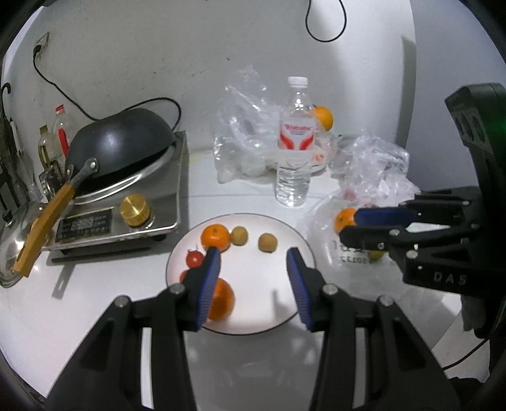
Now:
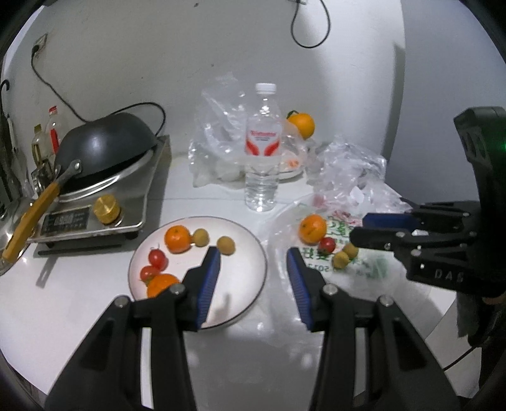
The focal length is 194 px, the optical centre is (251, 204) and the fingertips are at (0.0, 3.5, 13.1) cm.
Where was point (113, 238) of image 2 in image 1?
[142, 242]
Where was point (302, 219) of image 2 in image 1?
[337, 213]
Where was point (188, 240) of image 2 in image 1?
[227, 239]
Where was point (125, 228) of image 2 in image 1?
[157, 230]
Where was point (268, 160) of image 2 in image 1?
[302, 154]
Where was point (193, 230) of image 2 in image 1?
[231, 228]
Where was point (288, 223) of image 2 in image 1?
[328, 217]
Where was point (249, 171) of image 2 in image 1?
[283, 166]
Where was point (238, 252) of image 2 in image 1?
[279, 248]
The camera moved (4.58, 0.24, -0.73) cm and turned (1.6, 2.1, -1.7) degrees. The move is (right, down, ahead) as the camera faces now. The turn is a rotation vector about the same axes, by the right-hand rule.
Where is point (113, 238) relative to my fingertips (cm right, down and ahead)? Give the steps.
In image 1: (142, 242)
Lens distortion: too large to triangulate
Depth by eye ≈ 25.7 cm
Right of the camera ≈ -22.8 cm
Down from the camera ≈ 5.7 cm
Offset = (right, down, depth) − fingertips = (-22.8, 5.7, 25.7) − (0.0, 3.5, 13.1) = (-22.8, 2.2, 12.6) cm
Would closing now pinch that exact spot? no
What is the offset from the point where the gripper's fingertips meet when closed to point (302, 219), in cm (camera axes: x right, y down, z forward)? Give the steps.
In image 1: (337, 213)
Lens distortion: too large to triangulate
Depth by eye ≈ 31.2 cm
Right of the camera = (x − centre x) × depth ÷ focal length = (302 − 251) × 31.2 ÷ 194 = 8.2 cm
Down from the camera = (y − centre y) × depth ÷ focal length = (219 − 204) × 31.2 ÷ 194 = 2.4 cm
Offset = (right, down, depth) − fingertips = (8.2, 2.4, 31.2) − (0.0, 3.5, 13.1) = (8.2, -1.1, 18.1) cm
Would closing now pinch that exact spot? no
